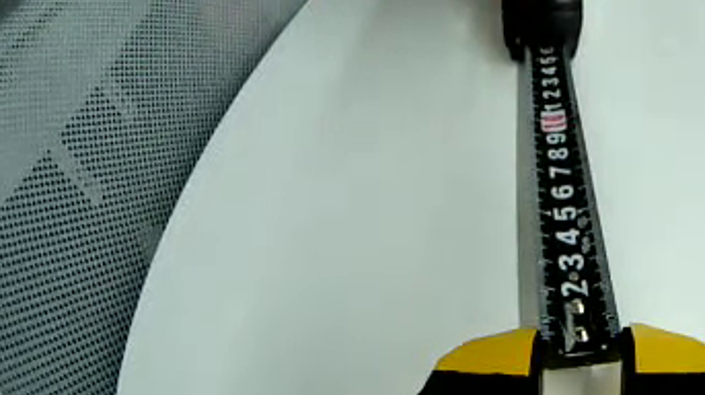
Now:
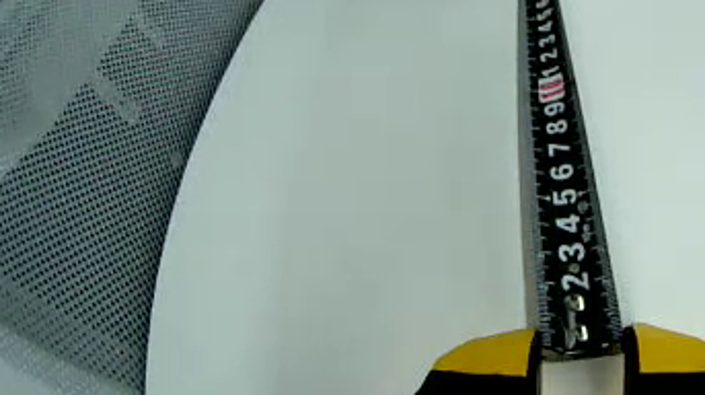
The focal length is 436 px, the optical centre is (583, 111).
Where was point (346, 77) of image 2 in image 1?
[323, 214]
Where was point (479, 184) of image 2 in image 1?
hidden
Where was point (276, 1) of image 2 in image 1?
[254, 93]
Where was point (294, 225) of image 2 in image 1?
[264, 388]
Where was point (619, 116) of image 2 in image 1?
[645, 302]
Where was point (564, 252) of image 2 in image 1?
moved
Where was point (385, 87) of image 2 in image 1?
[367, 237]
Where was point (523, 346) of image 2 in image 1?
on the gripper
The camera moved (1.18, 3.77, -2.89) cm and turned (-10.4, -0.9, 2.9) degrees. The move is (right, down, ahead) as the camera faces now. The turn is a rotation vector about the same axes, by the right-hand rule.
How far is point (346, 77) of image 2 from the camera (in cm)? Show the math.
In image 1: (323, 214)
Lens distortion: too large to triangulate
Depth by eye: about 19.6 cm
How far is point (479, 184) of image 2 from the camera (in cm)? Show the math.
In image 1: hidden, so can't triangulate
Depth by eye: about 16.2 cm
